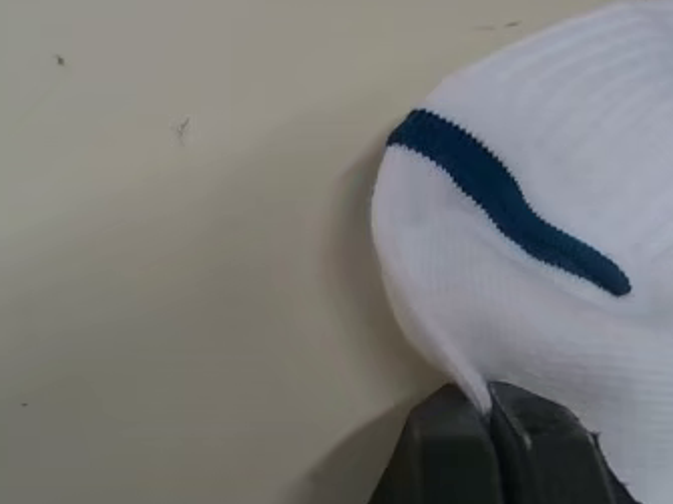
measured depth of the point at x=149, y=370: 9 centimetres
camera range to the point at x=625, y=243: 11 centimetres
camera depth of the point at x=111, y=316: 9 centimetres
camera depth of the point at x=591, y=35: 13 centimetres
